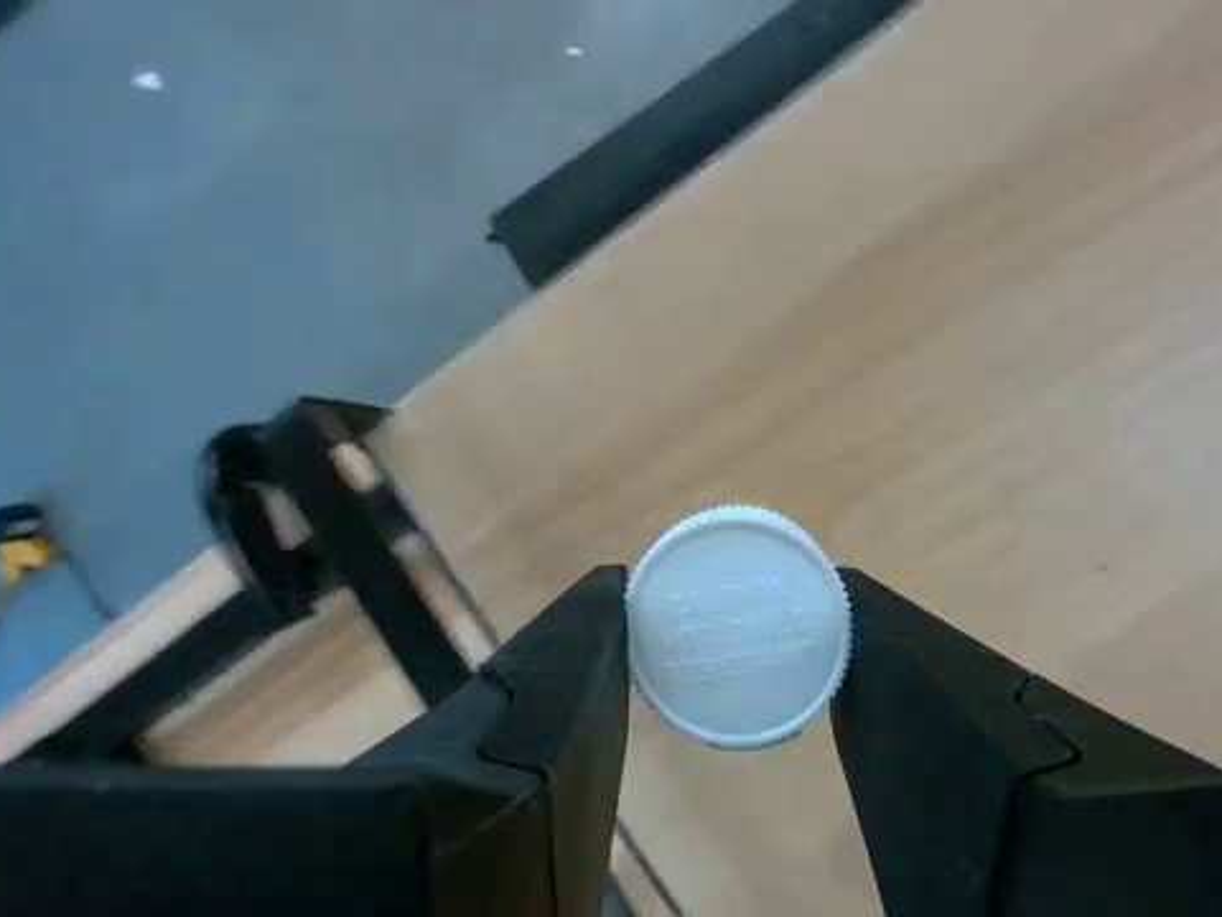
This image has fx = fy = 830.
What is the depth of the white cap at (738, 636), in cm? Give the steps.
Physical size ≈ 2.8 cm
Opposite edges: (738, 508), (738, 747)
Apparent size = 747 - 508 = 239 px
Depth = focal length × physical size / apparent size = 830 × 2.8 / 239 = 9.7 cm
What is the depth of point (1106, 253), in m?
0.148
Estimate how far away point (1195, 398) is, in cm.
14.5
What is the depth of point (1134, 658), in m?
0.147
